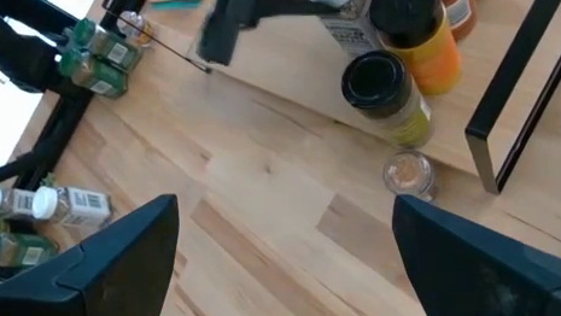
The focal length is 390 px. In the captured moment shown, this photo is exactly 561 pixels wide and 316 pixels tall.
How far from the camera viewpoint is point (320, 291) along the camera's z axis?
0.407 m

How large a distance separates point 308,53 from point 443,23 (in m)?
0.180

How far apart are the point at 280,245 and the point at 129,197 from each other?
278mm

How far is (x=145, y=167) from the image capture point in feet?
1.929

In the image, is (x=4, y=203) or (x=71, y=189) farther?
(x=4, y=203)

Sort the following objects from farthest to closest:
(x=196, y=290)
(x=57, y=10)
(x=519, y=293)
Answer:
1. (x=57, y=10)
2. (x=196, y=290)
3. (x=519, y=293)

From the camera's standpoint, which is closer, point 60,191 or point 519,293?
point 519,293

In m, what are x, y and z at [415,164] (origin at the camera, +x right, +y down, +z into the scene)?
(0.112, 0.005, 0.334)

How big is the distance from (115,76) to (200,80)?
17.5 centimetres

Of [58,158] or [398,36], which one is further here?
[58,158]

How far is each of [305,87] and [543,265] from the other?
1.200 feet

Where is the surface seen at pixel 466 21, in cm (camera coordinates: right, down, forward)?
(15.3, -11.3, 32.9)

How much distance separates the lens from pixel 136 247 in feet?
0.247

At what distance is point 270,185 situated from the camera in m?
0.467

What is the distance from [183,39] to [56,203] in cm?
31.5

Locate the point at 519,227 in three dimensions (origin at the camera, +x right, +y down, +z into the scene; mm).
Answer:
(196, 57, 338)

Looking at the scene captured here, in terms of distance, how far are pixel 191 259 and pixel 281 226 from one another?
0.139 metres

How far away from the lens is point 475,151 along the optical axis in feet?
0.745

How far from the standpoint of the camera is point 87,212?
55.8cm

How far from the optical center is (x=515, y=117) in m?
0.321

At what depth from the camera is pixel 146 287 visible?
3.21 inches

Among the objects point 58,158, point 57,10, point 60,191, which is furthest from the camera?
point 57,10

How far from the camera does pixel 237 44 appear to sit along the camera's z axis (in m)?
0.489
